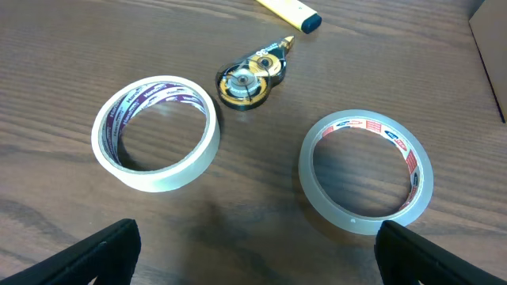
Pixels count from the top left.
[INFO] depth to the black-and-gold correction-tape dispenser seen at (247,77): 9 inches
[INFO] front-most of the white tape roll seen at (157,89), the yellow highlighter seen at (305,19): The white tape roll
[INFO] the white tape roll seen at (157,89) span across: 3 inches
